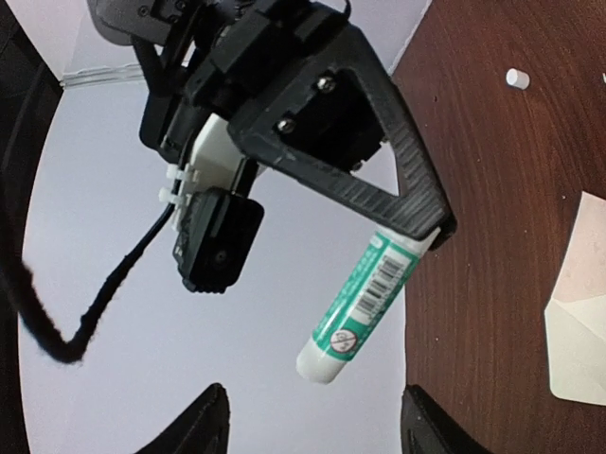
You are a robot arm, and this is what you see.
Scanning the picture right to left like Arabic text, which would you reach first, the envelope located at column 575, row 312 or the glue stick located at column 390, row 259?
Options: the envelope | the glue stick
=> the envelope
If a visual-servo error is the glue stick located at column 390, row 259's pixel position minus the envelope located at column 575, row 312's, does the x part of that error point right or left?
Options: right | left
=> left
